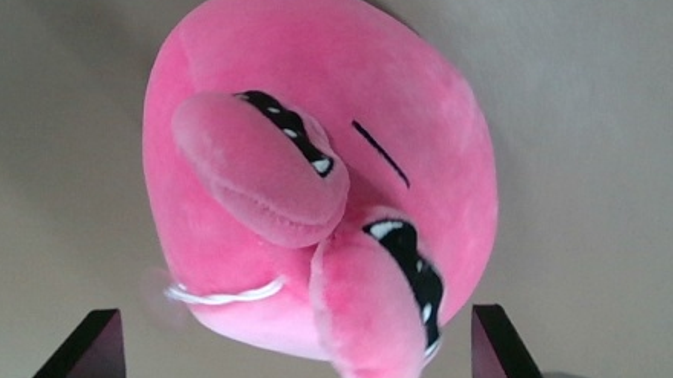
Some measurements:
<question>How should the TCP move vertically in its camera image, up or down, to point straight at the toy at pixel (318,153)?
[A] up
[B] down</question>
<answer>A</answer>
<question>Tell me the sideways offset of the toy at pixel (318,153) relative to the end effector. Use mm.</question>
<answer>right: 5 millimetres</answer>
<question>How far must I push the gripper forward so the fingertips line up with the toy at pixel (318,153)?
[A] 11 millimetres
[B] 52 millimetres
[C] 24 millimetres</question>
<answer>C</answer>
